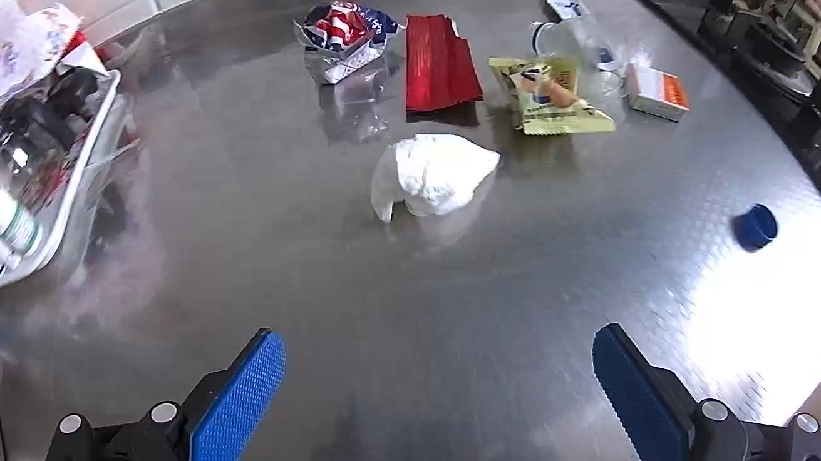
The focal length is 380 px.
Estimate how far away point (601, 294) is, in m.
0.191
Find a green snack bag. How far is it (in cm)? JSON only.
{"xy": [551, 96], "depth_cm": 21.7}
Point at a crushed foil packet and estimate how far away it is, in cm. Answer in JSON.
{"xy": [344, 39], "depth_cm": 24.2}
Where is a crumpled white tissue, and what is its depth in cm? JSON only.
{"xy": [432, 180], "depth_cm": 18.6}
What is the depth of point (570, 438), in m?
0.151
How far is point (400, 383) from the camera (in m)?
0.167
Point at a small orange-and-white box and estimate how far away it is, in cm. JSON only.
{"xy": [657, 92], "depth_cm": 26.7}
